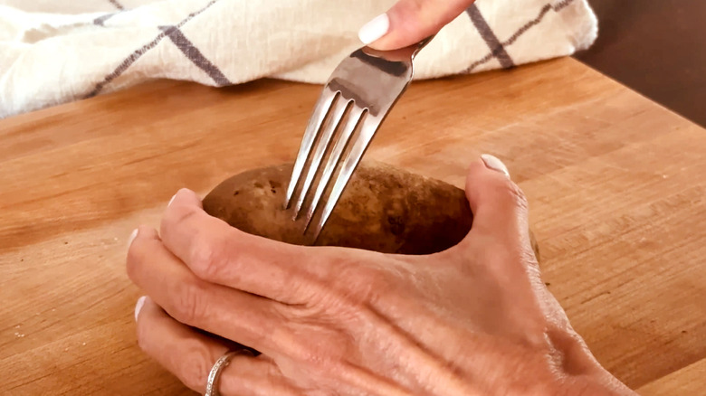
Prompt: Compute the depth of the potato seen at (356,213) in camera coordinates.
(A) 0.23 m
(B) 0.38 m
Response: B

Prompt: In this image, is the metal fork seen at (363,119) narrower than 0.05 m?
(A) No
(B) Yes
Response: B

